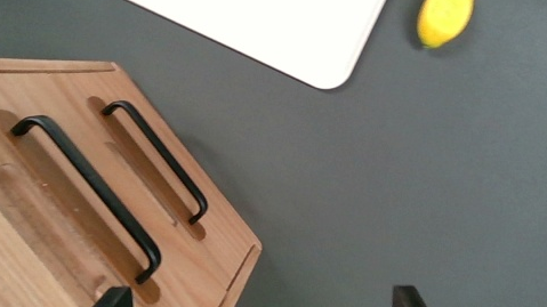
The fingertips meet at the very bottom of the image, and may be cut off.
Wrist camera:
Project the fingertip-to-black handle at (46, 122) vector onto the approach axis: how long is it? Reply in plain English.
Answer: 20.7 cm along the approach axis.
What lateral correction lines the TCP up with the black handle at (46, 122)? Reply in plain English.
Answer: From here, 18.7 cm left.
Work out whether, in its camera frame, the gripper shifts up or down to point straight at the black handle at (46, 122). Reply in plain English.
Answer: I'd say up.
